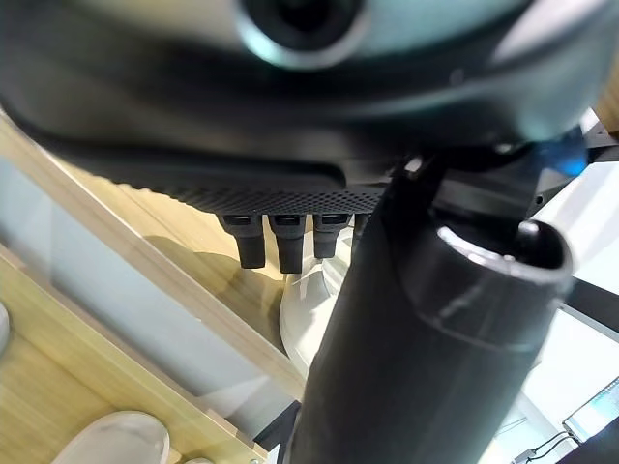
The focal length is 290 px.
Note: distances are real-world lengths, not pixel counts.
The spot at pixel [10, 333] is how far from the spot at pixel [309, 395]?
=> approximately 44.3 cm
I need the actual distance from the spot at pixel [331, 443] to the spot at pixel [540, 276], not the on-screen one.
=> approximately 6.3 cm
Which of these two is further from the camera: the spot at pixel [540, 276], the spot at pixel [10, 333]?
=> the spot at pixel [10, 333]
the depth at the spot at pixel [309, 395]?
=> approximately 8.6 cm
How far back from the lens is the spot at pixel [450, 197]?
=> approximately 6.2 cm
What is the depth value of the spot at pixel [331, 443]?
=> approximately 7.5 cm
What distance is the spot at pixel [435, 354] from the camera at?
=> approximately 6.6 cm
Quick check: how far is the spot at pixel [450, 197] from the spot at pixel [561, 136]?
=> approximately 3.0 cm
